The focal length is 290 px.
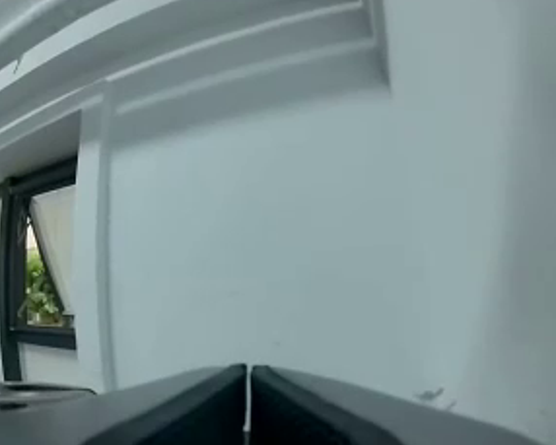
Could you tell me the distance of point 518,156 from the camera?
0.30 metres

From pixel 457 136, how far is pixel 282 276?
19.76 inches

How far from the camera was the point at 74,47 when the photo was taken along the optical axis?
0.86 m

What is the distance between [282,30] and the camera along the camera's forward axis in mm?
865

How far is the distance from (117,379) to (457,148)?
106.2cm

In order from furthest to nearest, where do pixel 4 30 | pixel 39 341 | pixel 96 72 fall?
pixel 39 341
pixel 96 72
pixel 4 30

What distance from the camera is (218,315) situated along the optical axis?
75.5 cm

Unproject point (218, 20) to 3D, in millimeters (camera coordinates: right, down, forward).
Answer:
(-201, -724, 908)

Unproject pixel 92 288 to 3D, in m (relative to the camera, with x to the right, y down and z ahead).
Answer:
(-0.566, 0.206, 0.787)

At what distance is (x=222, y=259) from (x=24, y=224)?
1394 mm

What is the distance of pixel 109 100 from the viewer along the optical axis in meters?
0.93

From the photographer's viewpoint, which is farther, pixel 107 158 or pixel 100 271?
pixel 107 158

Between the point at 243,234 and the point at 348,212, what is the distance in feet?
0.92

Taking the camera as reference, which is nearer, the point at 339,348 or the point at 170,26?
the point at 339,348

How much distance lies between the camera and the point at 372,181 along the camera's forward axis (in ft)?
2.43

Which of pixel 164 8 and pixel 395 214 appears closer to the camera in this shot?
pixel 395 214

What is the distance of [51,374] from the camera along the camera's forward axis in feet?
3.67

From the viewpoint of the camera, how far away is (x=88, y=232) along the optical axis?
32.35 inches

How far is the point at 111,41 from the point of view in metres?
0.89

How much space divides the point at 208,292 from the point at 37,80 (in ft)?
3.88

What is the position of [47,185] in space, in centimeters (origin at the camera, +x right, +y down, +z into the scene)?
(-119.7, -19.3, 126.3)

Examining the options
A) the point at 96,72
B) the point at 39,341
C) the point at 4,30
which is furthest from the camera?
the point at 39,341

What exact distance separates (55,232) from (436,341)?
1743 mm
